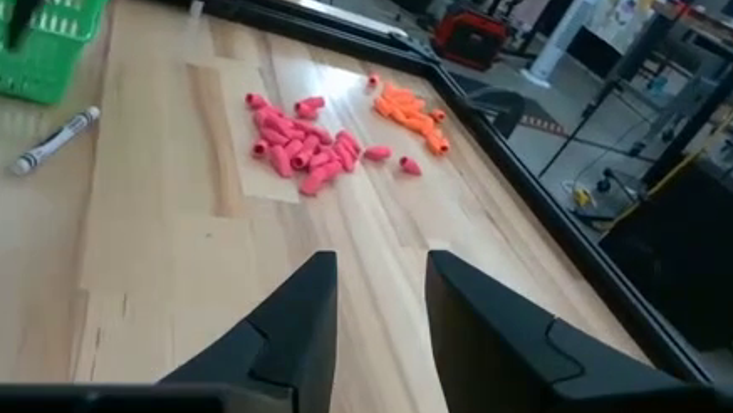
* **camera proximity pixel x=66, y=286 vs pixel x=509, y=7:** Pixel x=66, y=286
* **camera proximity pixel x=170, y=123 vs pixel x=629, y=254:** Pixel x=170, y=123
* **camera proximity pixel x=596, y=151 vs pixel x=520, y=214:** Pixel x=520, y=214
